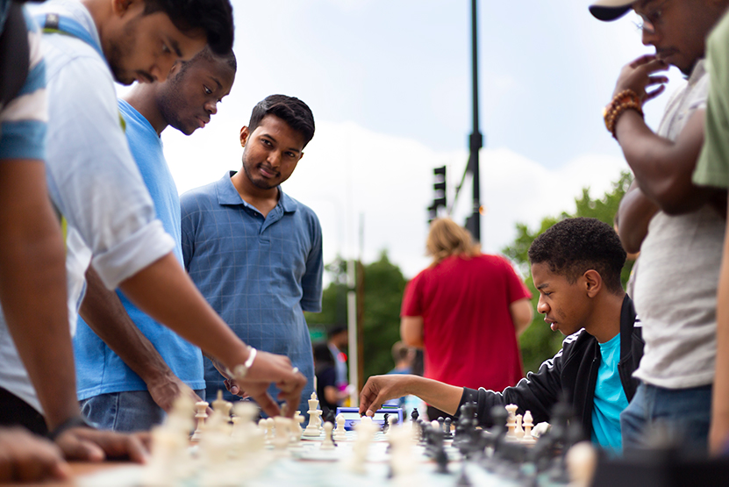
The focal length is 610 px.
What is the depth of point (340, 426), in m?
2.109
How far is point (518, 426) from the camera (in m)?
2.178
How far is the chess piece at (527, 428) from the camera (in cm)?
215.4
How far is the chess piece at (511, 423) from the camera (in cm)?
207.6
